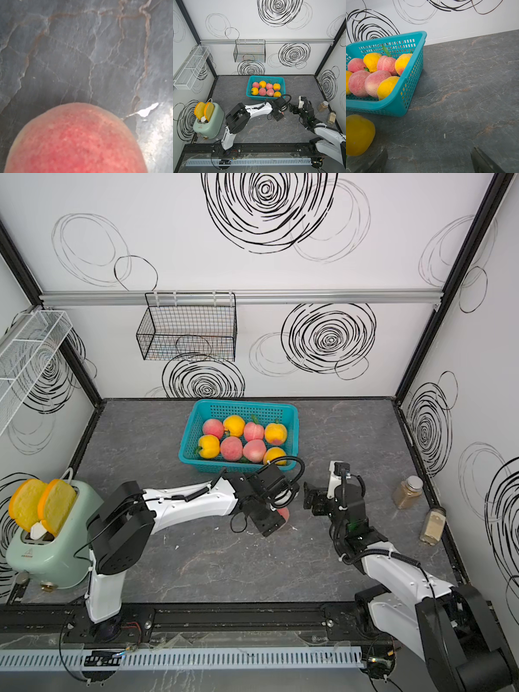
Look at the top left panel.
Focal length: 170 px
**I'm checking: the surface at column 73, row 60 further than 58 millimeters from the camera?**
yes

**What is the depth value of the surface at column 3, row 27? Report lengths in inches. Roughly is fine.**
5 inches

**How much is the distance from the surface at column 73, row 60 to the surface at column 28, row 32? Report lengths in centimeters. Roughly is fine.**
4 centimeters

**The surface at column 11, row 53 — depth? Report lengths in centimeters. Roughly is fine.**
12 centimeters

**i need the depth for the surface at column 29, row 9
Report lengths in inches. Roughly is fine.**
5 inches

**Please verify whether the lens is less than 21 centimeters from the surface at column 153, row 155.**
yes

